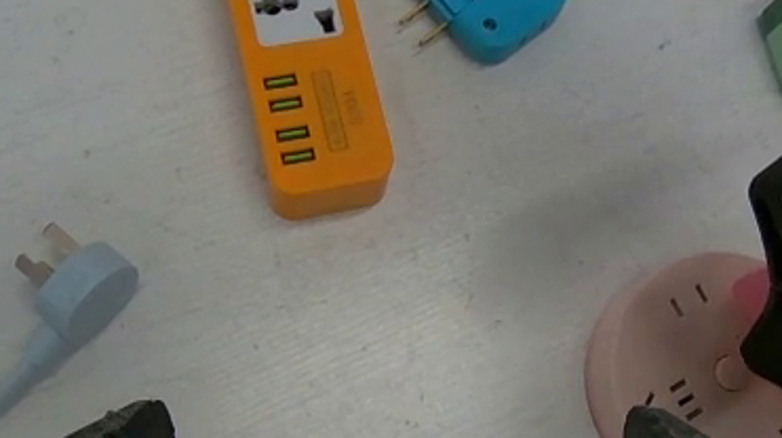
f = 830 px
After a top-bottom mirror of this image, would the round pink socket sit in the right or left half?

Right

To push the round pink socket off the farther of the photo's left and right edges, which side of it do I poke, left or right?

Right

